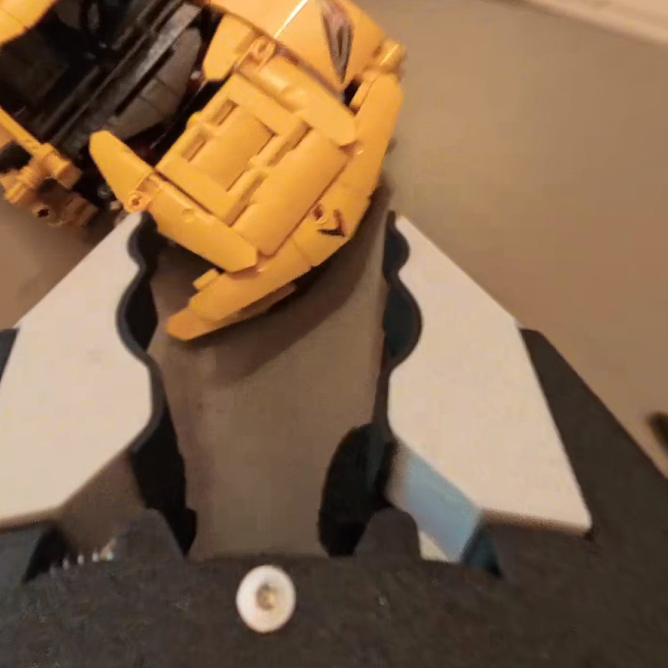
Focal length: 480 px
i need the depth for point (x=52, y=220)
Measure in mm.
Approximately 163 millimeters
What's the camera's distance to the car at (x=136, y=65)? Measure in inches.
Approximately 5.7 inches
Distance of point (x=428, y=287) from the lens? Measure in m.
Approximately 0.103 meters
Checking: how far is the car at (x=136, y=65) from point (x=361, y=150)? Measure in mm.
Approximately 83 millimeters
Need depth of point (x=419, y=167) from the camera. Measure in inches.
Approximately 6.9 inches
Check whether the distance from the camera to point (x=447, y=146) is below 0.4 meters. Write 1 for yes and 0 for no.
1
